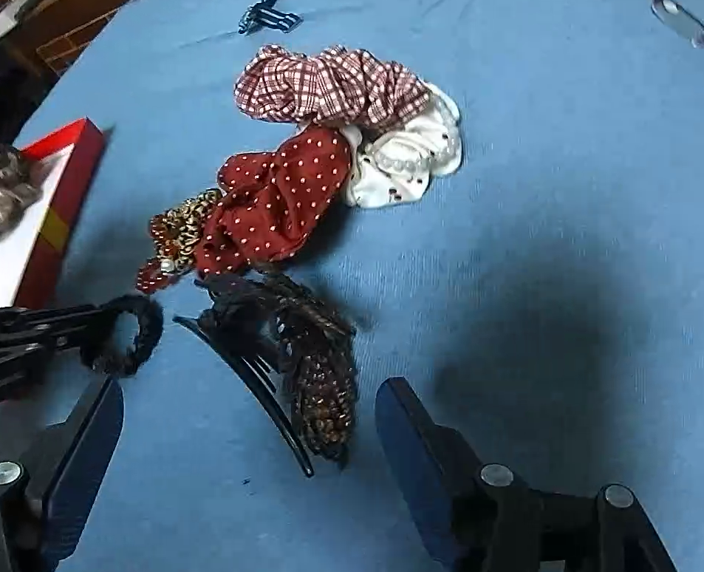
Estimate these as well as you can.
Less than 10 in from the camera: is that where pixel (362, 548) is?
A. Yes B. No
A
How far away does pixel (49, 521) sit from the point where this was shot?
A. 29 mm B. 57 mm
B
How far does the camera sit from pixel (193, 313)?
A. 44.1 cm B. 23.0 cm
B
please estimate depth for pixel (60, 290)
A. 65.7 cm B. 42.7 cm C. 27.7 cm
C
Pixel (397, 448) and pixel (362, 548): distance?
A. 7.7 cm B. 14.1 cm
A
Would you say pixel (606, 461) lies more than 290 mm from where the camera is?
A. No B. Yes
A
